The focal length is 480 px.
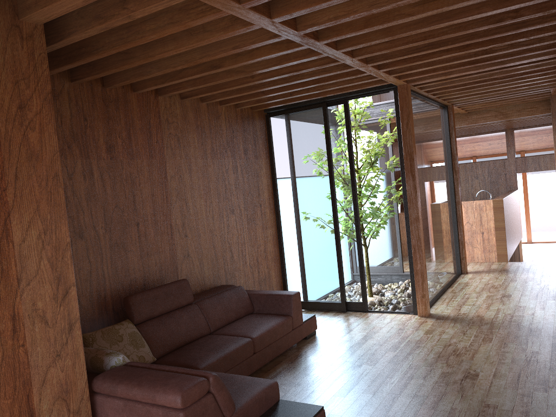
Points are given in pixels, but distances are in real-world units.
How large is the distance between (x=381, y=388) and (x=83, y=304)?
83.6 inches

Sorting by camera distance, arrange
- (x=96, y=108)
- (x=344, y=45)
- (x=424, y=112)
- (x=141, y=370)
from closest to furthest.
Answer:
(x=141, y=370)
(x=344, y=45)
(x=96, y=108)
(x=424, y=112)

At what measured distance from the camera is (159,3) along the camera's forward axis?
216 centimetres

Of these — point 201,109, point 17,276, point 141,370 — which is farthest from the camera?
point 201,109

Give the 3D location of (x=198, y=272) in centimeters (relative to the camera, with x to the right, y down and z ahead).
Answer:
(-79, 55, 437)

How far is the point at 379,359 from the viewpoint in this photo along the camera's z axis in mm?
3773

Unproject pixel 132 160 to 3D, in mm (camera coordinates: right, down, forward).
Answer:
(-1209, -395, 3786)

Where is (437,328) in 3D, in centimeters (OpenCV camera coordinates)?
(138, 107, 440)

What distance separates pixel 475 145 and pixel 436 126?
4.06m

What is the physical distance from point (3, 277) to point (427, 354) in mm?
3013

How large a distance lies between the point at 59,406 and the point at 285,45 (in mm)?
2406

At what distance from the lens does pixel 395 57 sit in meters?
3.61

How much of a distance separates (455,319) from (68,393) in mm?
3526

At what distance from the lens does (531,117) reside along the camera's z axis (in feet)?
24.1

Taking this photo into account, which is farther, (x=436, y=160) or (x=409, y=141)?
(x=436, y=160)

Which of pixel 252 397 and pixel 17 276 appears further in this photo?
pixel 252 397

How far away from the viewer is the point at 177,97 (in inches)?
169

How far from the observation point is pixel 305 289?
18.0ft

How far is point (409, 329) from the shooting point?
4.45 meters

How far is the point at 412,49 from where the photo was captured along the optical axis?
3535 mm

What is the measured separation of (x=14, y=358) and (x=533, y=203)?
1129cm

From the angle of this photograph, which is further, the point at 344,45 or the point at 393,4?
the point at 344,45

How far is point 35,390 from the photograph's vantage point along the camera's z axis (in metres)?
2.14
